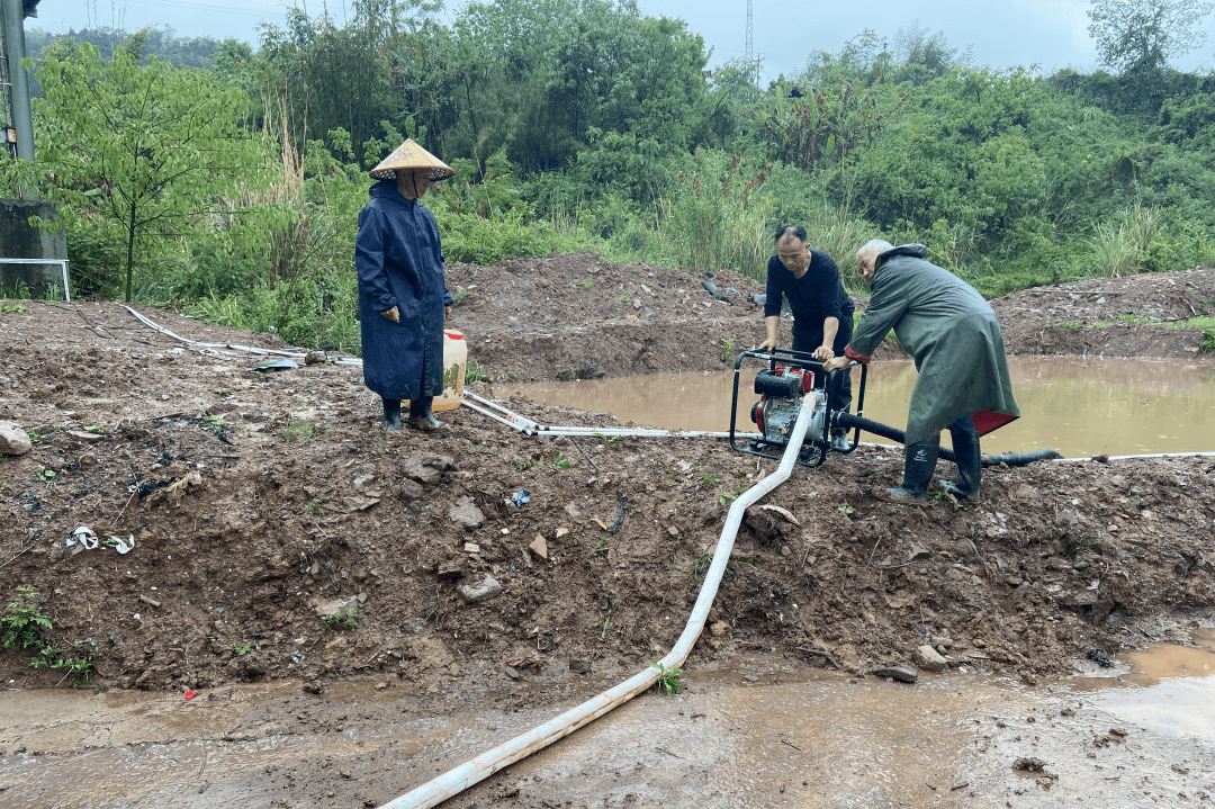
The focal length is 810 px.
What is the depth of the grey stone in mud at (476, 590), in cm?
389.6
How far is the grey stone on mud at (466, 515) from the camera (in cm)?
424.6
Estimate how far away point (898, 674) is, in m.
3.564
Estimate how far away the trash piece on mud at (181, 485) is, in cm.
400.4
